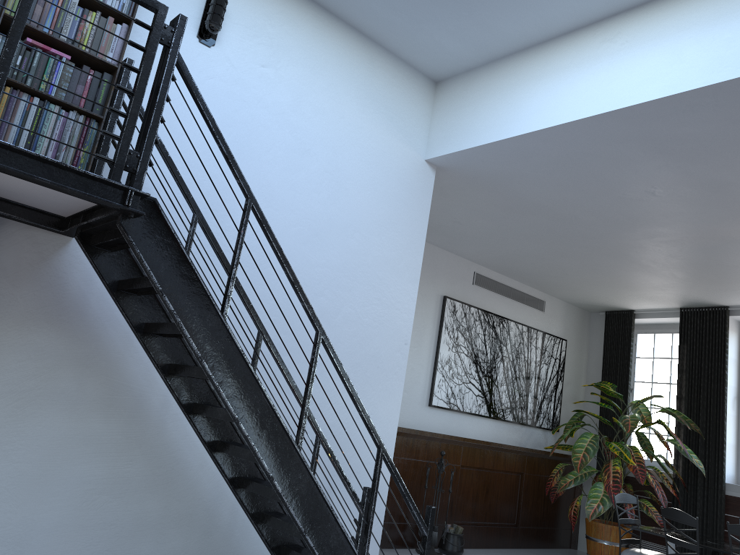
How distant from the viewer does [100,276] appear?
312 centimetres

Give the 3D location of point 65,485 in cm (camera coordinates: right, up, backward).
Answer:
(-153, -117, -321)

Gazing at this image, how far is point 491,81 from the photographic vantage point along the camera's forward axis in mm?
4820

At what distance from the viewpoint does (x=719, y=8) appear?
359 cm

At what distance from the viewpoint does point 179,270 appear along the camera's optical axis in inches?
110

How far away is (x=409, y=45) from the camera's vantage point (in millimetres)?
4852

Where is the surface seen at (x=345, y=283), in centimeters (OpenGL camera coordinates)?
(-17, -22, -450)

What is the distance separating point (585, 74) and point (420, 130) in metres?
1.40

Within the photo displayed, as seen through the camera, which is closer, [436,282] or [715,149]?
[715,149]

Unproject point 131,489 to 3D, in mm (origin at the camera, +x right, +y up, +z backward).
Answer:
(-1272, -1270, -3420)

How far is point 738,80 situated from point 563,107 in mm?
1062

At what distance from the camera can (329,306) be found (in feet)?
14.4

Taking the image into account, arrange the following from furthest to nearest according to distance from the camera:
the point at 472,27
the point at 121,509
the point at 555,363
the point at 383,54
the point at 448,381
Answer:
the point at 555,363, the point at 448,381, the point at 383,54, the point at 472,27, the point at 121,509

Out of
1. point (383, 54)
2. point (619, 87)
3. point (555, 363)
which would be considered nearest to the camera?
point (619, 87)

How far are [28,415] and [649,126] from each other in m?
3.89

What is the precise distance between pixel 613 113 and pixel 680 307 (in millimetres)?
5366

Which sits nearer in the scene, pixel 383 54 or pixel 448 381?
pixel 383 54

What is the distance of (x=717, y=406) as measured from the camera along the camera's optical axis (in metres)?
7.69

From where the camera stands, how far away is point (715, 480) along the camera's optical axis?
24.7 feet

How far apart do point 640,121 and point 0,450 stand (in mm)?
3988

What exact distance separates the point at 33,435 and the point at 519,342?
6.33 m

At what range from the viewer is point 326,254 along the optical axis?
14.5ft

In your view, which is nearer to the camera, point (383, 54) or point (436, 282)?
point (383, 54)
